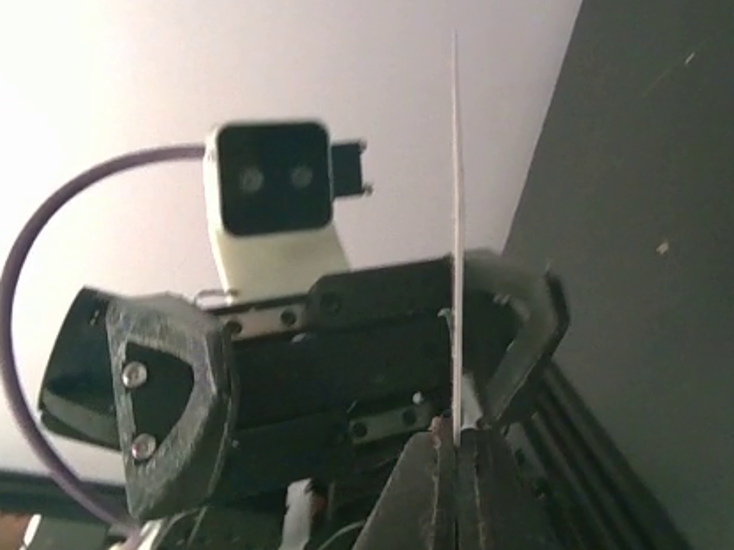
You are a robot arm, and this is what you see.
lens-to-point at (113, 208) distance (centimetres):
64.5
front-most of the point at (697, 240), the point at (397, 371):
point at (397, 371)
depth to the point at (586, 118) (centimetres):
49.9
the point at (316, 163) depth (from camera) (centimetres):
25.4
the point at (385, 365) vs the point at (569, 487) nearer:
point at (385, 365)
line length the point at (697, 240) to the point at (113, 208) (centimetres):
50.4
